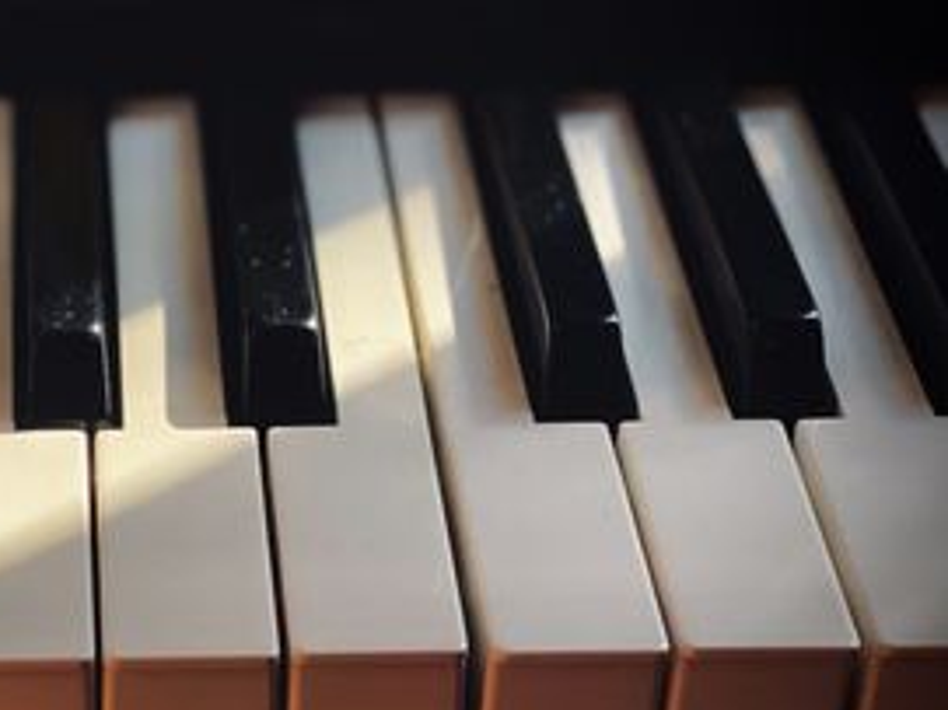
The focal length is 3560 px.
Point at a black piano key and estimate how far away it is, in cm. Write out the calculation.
Pixel: (547, 264)
Opposite edges: (498, 96), (592, 417)
Size in pixels = √((592 − 498)² + (417 − 96)²) = 334 px
Actual size ≈ 5.0 cm
Depth = focal length × actual size / size in pixels = 3560 × 5.0 / 334 = 53.3 cm
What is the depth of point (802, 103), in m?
0.573
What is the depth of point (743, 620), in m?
0.474
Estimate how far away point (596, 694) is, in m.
0.475
